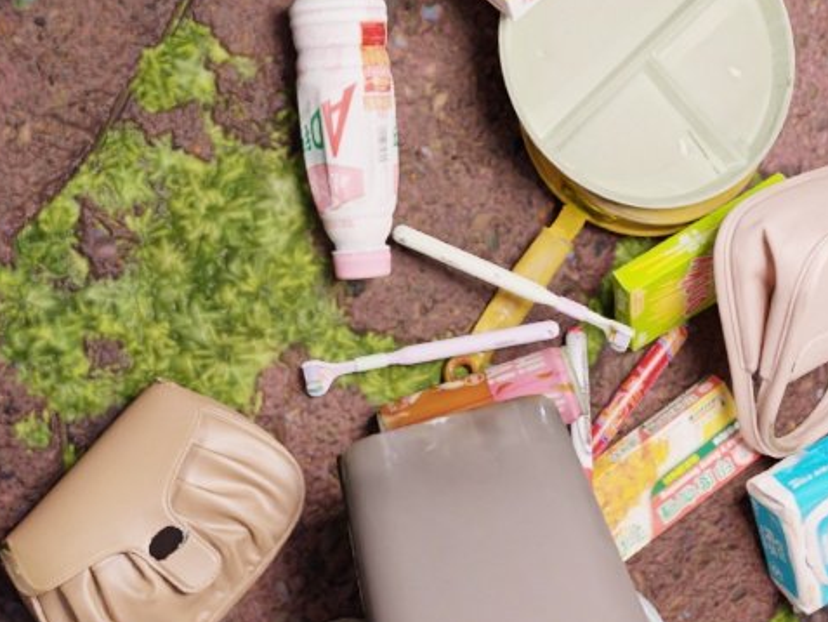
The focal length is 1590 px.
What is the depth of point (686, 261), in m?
1.20
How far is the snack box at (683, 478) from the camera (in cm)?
123.5
